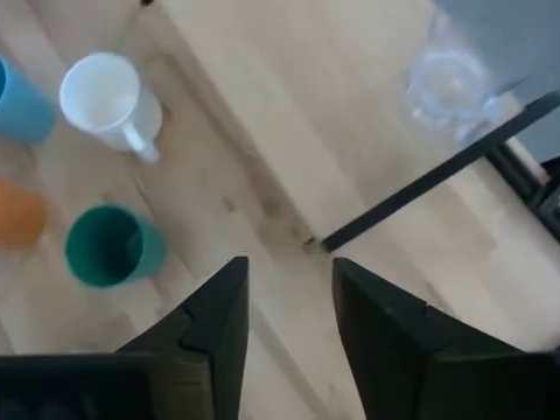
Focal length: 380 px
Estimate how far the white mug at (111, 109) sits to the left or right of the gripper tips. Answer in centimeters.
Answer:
18.8 centimeters to the left
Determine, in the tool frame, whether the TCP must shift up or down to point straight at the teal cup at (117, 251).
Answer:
down
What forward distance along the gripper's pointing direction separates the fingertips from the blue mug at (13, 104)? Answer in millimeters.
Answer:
324 millimeters
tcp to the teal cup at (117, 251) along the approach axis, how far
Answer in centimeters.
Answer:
28.7 centimeters
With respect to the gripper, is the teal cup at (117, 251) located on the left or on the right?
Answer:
left
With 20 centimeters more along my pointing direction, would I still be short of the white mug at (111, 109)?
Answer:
yes
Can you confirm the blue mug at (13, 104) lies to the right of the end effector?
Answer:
no
